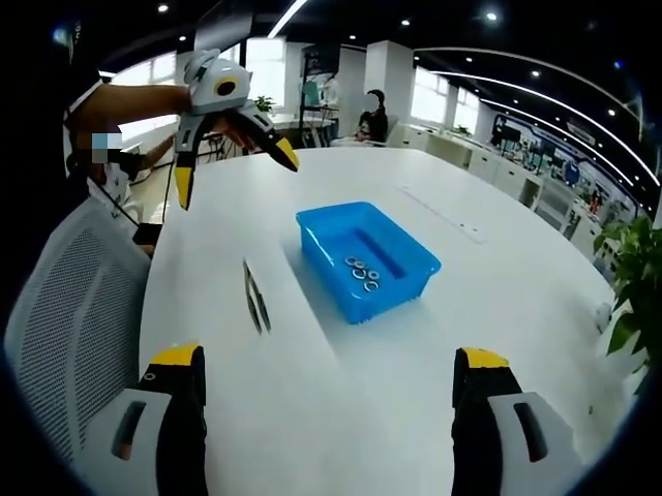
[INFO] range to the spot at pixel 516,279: 29 centimetres
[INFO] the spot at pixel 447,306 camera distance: 25 centimetres
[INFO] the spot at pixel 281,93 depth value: 324 centimetres
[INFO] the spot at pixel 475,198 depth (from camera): 57 centimetres
